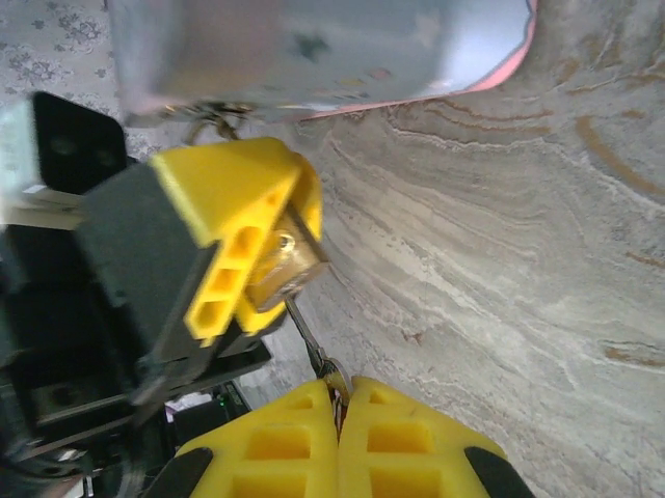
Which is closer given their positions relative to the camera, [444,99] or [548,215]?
[548,215]

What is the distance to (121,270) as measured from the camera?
11.1cm

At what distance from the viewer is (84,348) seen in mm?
121

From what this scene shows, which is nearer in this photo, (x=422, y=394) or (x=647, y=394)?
(x=647, y=394)

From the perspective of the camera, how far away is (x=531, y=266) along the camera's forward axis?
102mm

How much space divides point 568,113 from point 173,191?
94 mm

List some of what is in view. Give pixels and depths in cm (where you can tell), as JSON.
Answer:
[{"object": "thin silvery key", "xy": [310, 334]}, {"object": "brass padlock", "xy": [288, 265], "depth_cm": 10.8}]

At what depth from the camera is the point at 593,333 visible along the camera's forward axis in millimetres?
90

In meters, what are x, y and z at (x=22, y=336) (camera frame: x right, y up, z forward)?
(-0.088, -0.025, 0.113)

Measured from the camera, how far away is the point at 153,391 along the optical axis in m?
0.113

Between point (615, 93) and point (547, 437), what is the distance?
8.4cm

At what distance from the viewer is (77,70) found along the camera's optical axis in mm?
564

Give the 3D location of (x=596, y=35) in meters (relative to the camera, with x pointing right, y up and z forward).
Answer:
(0.053, 0.043, 0.081)

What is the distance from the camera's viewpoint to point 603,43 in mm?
80

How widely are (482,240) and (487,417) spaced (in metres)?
0.055

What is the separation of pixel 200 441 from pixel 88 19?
682 mm

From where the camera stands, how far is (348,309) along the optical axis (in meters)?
0.191

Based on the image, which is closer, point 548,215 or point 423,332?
point 548,215
